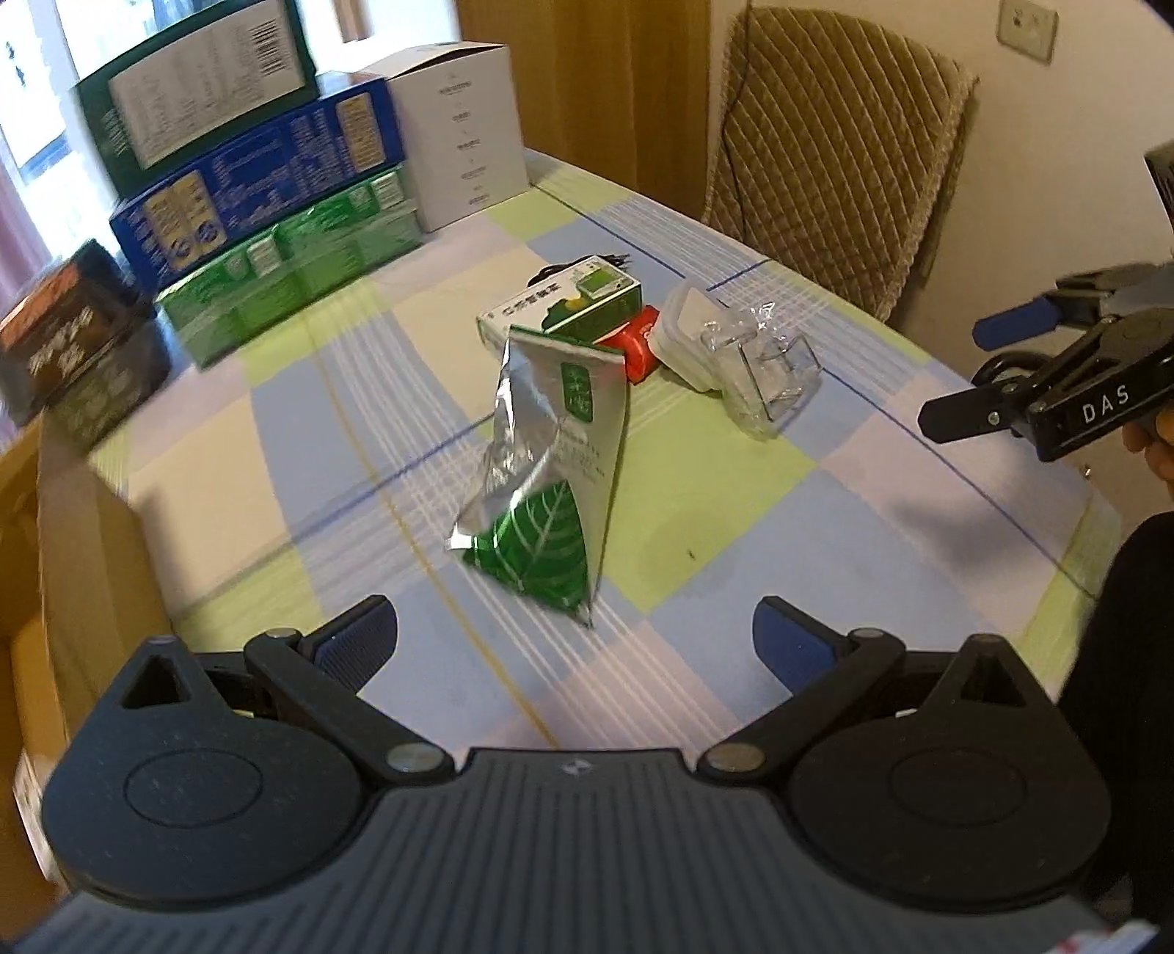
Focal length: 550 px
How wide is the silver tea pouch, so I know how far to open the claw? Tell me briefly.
The silver tea pouch measures 3.1 inches across.
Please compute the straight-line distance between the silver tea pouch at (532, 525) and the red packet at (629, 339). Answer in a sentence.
The silver tea pouch at (532, 525) and the red packet at (629, 339) are 6.7 inches apart.
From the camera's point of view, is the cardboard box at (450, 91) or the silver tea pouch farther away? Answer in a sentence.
As for the silver tea pouch and the cardboard box at (450, 91), the farther away is the cardboard box.
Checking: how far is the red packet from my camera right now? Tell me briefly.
The red packet is at a depth of 14.8 inches.
